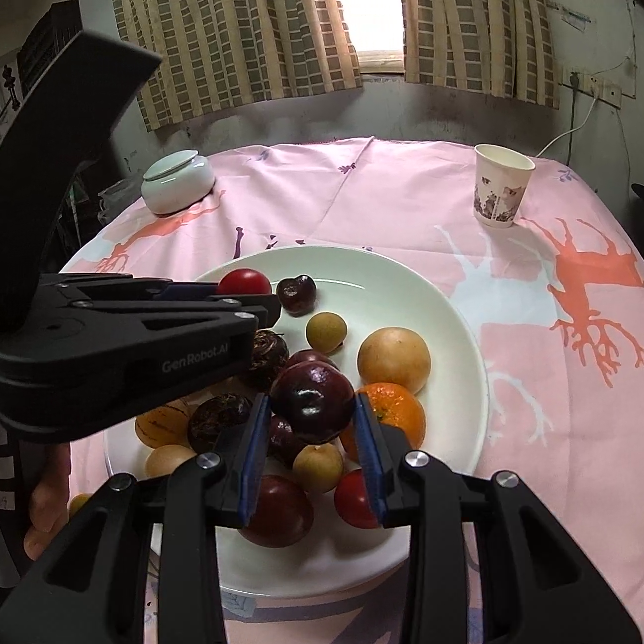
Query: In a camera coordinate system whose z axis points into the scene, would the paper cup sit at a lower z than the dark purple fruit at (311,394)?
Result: no
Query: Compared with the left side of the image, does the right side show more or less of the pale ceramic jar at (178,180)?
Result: less
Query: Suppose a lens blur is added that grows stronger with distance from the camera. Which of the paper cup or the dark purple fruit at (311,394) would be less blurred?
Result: the dark purple fruit
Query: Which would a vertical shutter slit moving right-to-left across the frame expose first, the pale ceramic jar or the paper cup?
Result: the paper cup
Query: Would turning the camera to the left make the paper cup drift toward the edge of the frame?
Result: yes
